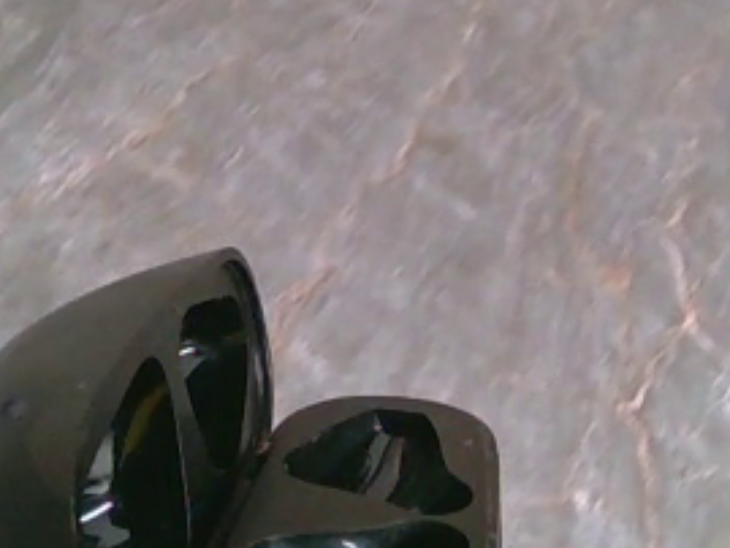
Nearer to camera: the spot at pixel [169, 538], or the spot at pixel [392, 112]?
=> the spot at pixel [169, 538]
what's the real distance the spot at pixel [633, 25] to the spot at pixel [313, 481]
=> 34.3 cm
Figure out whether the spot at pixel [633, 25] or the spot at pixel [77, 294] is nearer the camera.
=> the spot at pixel [77, 294]
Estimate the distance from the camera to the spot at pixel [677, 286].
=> 32.3 cm
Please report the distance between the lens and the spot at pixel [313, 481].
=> 9.4 cm
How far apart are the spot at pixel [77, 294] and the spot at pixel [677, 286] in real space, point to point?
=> 18.3 cm
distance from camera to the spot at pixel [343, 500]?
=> 8.5 cm
